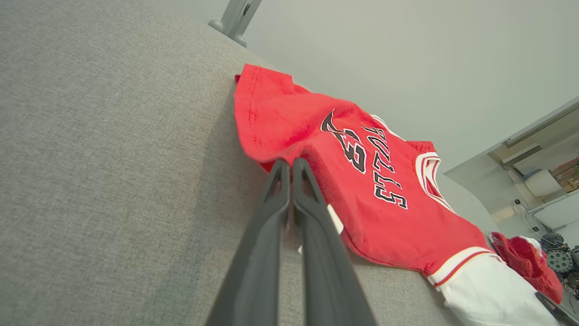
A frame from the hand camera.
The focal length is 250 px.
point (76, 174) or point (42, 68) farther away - point (42, 68)
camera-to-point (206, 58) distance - 10.7 in
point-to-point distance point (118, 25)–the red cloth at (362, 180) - 12.0 in
